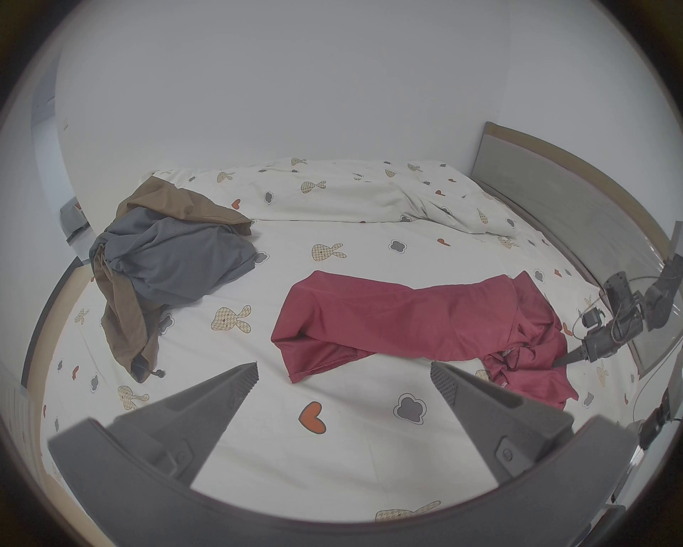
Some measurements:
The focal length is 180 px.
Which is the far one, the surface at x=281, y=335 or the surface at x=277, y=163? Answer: the surface at x=277, y=163
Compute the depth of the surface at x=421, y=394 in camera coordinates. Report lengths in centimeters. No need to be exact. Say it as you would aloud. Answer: twenty-two centimetres
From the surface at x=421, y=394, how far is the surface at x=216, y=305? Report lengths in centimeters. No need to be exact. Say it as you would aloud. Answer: thirty-nine centimetres
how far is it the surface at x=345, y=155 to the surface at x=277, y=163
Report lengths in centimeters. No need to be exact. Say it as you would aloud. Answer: thirty-five centimetres
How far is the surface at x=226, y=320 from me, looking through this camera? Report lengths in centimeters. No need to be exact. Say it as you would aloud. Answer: thirty centimetres
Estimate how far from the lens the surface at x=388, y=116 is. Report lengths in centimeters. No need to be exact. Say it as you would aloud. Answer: seventy-five centimetres
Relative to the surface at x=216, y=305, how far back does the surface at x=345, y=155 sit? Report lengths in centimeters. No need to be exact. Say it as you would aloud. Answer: fifty-five centimetres
